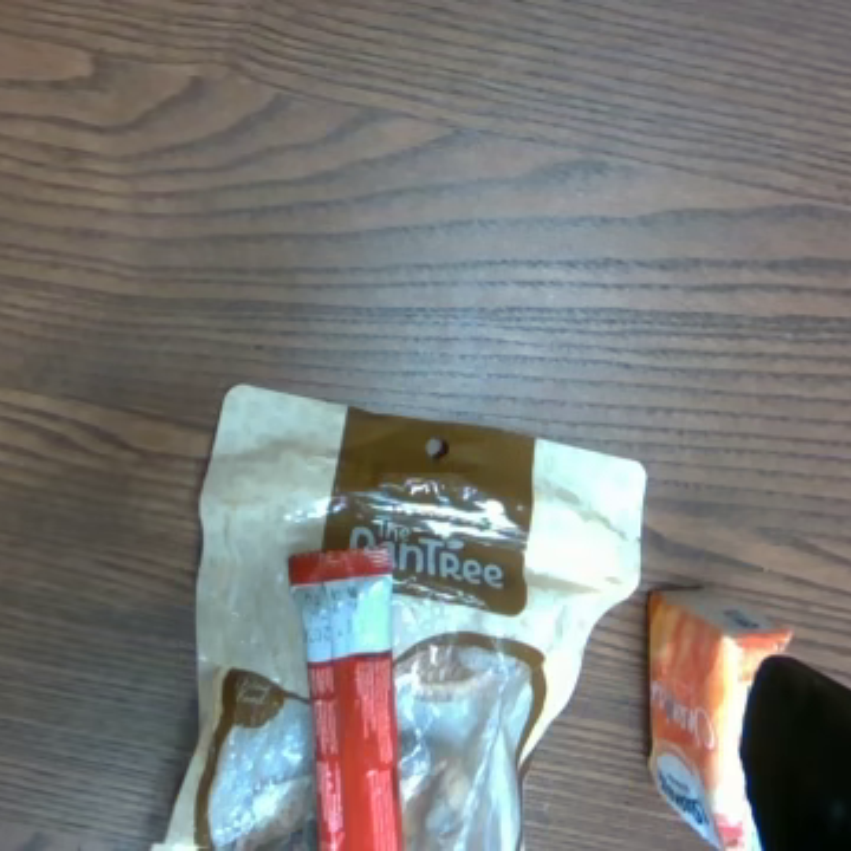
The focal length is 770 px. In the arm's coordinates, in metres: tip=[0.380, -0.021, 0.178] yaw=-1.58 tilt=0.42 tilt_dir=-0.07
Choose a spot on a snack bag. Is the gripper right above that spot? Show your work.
Snack bag: at (497, 511)
Going straight down, the gripper lands at: (314, 510)
Offset right in the picture ≈ 0.063 m
Offset up in the picture ≈ 0.000 m
Picture right, in the arm's axes = (cos(yaw), sin(yaw)) = (cos(-1.58), sin(-1.58)) = (-0.009, -1.000)
Picture up, in the arm's axes = (-sin(yaw), cos(yaw)) = (1.000, -0.009)
Move = offset right · picture right + offset up · picture up = 0.063 · (-0.009, -1.000) + 0.000 · (1.000, -0.009) = (-0.001, -0.063) m
New position = tip + move = (0.380, -0.021) + (-0.001, -0.063) = (0.379, -0.084) m
Distance to move = √((-0.001)² + (-0.063)²) = 0.063 m
Lined up (within 0.02 m)? 0.063 ≥ 0.02, so no
